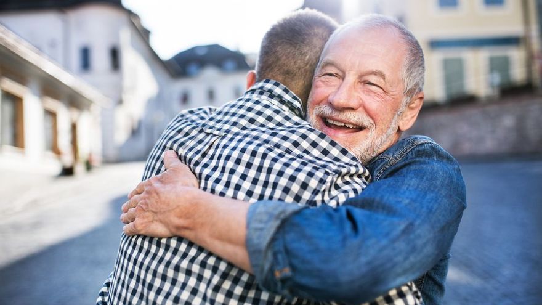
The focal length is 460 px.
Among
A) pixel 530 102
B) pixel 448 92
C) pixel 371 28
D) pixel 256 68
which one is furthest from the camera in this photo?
pixel 448 92

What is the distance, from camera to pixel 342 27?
79.0 inches

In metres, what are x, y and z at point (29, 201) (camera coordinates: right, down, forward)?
(-5.94, 1.20, 11.36)

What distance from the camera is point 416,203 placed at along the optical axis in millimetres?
1221

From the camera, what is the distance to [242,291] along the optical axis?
1.31 metres

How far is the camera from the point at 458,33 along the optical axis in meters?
23.6

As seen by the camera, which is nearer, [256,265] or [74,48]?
[256,265]

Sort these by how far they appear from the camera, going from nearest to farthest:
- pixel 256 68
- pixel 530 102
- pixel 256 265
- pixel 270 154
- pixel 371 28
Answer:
1. pixel 256 265
2. pixel 270 154
3. pixel 371 28
4. pixel 256 68
5. pixel 530 102

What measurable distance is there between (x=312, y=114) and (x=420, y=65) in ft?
1.72

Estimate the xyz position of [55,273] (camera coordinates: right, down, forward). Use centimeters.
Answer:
(-250, 141, 535)

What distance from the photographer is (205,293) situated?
52.1 inches

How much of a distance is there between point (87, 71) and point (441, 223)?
3401 cm

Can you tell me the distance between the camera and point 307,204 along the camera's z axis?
1.32 m

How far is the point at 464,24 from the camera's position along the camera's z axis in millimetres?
23672

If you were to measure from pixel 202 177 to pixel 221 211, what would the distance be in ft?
0.81

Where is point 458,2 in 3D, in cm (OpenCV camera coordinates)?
(962, -767, 2364)

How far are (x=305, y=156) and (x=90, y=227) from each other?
7.29 m

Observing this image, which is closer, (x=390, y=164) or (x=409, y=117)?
(x=390, y=164)

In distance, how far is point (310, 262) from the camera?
3.58 ft

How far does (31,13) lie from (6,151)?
671 inches

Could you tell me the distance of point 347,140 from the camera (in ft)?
6.40

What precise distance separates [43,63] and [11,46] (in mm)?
2913

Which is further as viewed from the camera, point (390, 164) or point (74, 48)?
point (74, 48)
